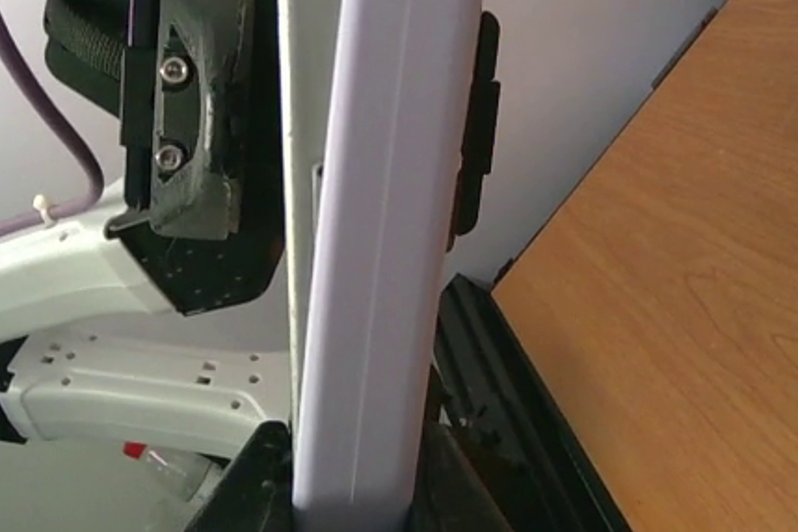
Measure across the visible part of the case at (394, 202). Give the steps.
Actual size: about 1.3 cm
Opposite edges: (323, 194), (451, 209)
Size in the image = sqrt((451 - 323)^2 + (209 - 194)^2) = 129 px
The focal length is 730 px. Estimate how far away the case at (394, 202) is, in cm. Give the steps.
Distance = focal length * actual size / size in the image = 730 * 1.3 / 129 = 7.4 cm
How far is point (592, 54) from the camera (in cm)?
68.1
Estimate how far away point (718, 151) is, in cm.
49.1
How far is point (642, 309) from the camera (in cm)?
46.6
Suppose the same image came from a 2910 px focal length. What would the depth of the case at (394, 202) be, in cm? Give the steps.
Distance = focal length * actual size / size in the image = 2910 * 1.3 / 129 = 29.3 cm
